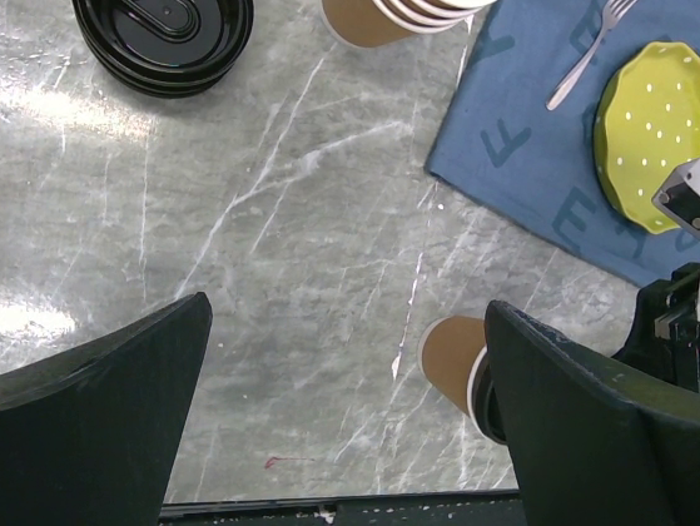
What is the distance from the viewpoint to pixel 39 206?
299mm

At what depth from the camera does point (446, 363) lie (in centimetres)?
37.7

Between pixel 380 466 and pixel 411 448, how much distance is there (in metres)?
0.032

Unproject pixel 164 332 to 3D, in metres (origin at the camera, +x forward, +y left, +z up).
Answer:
(0.119, 0.044, -0.017)

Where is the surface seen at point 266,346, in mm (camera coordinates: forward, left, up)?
(368, 62, -62)

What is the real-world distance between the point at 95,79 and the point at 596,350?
0.520 metres

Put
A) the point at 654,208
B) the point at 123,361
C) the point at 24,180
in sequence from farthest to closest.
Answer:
1. the point at 654,208
2. the point at 24,180
3. the point at 123,361

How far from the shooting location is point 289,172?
0.359 metres

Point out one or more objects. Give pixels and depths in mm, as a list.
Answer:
- fork [596, 40]: 456 mm
- takeout coffee [453, 362]: 364 mm

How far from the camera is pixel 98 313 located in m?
0.320

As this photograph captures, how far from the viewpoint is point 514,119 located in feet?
1.398

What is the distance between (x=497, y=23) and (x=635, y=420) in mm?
412

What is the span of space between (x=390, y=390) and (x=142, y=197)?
0.247 meters

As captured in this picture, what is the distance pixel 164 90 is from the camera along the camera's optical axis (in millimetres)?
286

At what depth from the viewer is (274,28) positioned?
1.120 feet

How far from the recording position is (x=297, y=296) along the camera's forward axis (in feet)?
1.226

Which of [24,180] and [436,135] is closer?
[24,180]

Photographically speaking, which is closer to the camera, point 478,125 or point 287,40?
point 287,40
